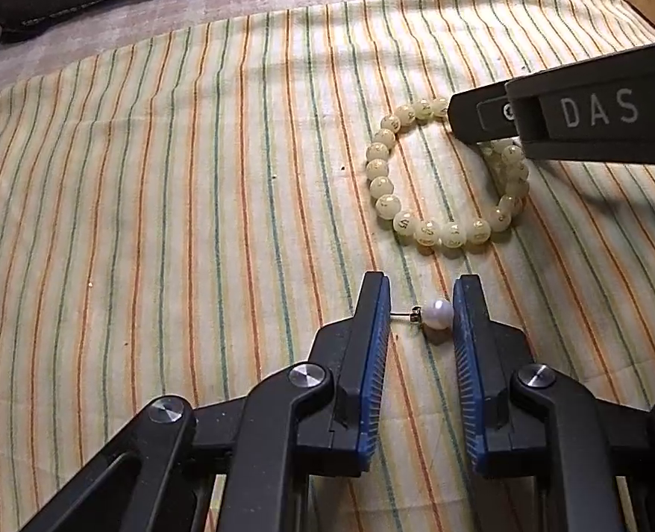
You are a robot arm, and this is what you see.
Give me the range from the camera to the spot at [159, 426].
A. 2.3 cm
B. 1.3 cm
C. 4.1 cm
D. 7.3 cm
D.
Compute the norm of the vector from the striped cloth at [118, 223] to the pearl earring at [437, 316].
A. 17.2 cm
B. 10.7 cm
B.
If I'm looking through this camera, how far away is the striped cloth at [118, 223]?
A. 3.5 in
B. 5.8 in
B.
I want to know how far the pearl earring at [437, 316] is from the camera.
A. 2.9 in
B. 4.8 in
B.
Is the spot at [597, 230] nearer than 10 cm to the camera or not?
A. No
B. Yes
A.
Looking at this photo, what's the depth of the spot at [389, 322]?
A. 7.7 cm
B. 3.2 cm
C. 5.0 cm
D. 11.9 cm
D.
